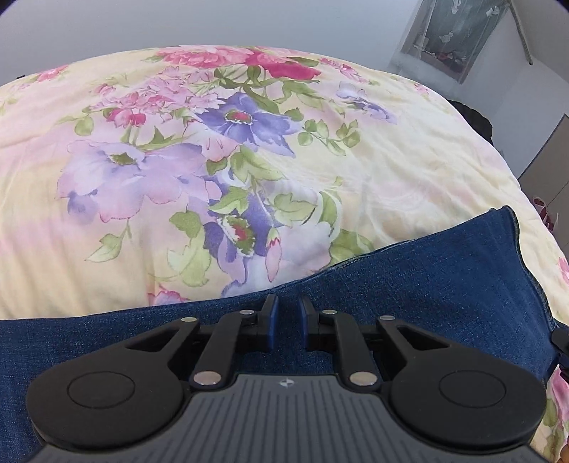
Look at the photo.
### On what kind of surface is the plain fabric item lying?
A floral-patterned bedspread

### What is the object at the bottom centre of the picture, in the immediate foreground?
A robotic gripper

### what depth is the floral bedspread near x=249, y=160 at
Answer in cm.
21.5

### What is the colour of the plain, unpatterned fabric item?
Navy blue

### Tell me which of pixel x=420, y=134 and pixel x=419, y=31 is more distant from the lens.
pixel x=419, y=31

